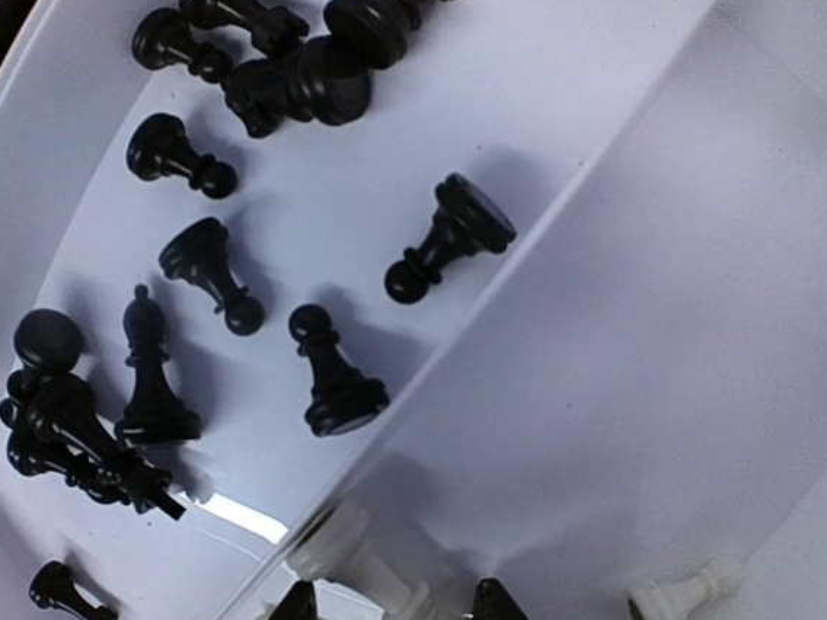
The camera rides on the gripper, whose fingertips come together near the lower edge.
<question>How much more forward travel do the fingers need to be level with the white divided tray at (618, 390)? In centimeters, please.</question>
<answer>1 centimeter</answer>
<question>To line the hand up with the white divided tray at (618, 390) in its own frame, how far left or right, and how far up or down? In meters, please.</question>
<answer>Right 0.04 meters; up 0.04 meters</answer>
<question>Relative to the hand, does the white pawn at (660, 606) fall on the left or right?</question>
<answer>Right</answer>
